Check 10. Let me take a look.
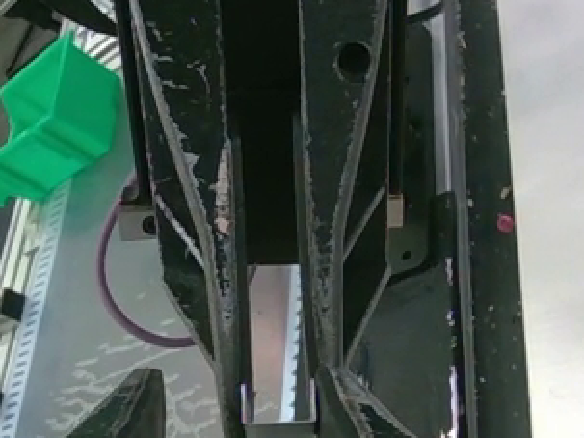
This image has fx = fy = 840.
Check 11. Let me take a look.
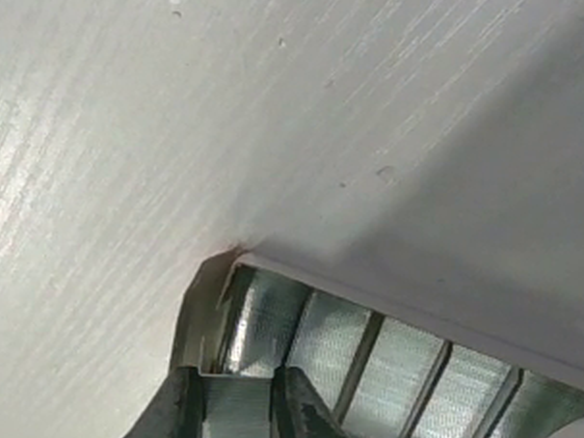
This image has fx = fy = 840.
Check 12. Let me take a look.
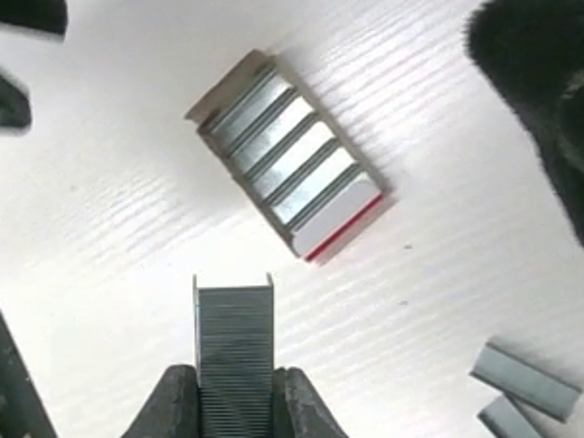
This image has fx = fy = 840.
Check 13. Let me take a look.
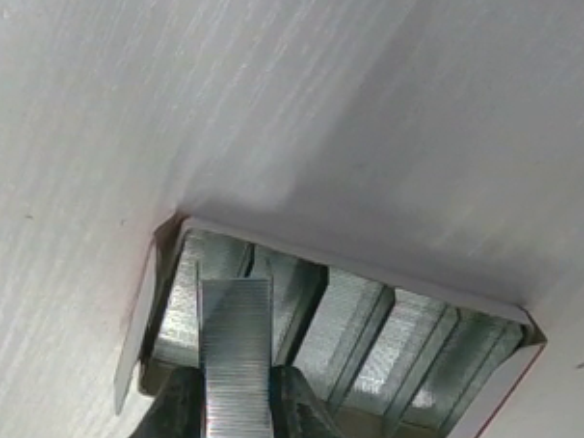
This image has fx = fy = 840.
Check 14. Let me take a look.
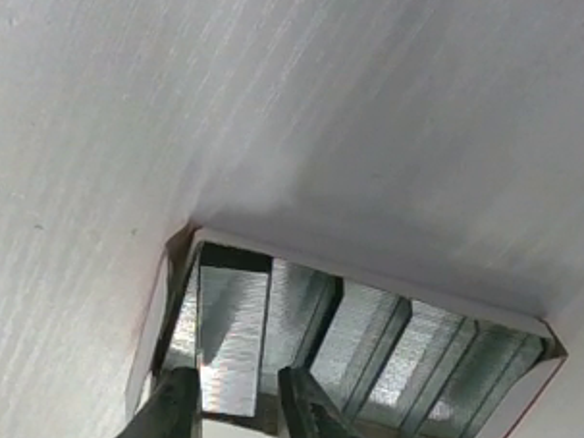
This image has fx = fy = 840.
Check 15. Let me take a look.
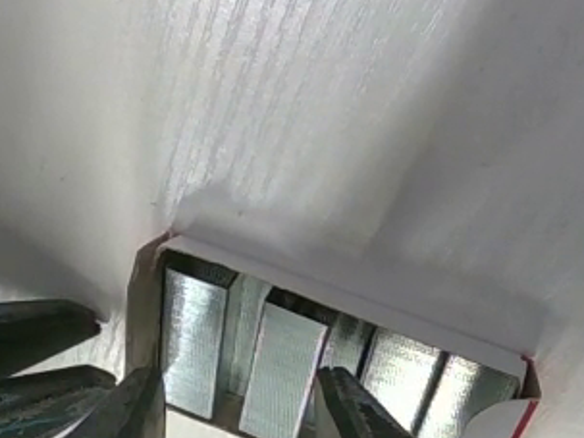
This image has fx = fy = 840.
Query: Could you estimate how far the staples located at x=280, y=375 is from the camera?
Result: 0.156 m
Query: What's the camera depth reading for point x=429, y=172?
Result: 0.129 m
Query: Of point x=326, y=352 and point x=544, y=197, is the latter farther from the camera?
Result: no
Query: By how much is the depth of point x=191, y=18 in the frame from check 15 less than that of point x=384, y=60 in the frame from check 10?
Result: 0.065 m
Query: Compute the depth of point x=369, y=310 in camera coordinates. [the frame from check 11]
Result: 0.147 m
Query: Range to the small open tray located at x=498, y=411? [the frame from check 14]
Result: 0.166 m
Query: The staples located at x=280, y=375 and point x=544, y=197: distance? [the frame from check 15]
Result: 0.060 m
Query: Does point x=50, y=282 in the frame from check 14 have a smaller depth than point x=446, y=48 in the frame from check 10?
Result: yes
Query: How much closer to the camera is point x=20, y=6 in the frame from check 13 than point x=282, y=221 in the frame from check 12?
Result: 0.194 m
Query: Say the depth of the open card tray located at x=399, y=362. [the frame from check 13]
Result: 0.165 m
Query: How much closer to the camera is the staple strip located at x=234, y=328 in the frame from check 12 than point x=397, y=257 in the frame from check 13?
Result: 0.022 m
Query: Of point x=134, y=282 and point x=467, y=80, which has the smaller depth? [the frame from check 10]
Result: point x=467, y=80
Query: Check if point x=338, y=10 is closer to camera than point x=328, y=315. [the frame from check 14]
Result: yes
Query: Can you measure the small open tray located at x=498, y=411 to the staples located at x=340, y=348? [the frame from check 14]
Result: 0.036 m
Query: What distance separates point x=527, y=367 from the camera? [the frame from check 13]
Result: 0.166 m
